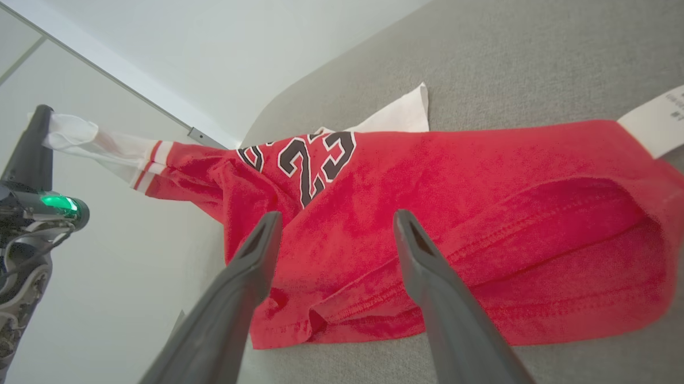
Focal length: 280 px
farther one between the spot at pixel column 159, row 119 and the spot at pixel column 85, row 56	spot at pixel column 159, row 119
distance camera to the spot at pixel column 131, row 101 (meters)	1.013
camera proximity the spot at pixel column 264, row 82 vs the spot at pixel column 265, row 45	spot at pixel column 265, row 45
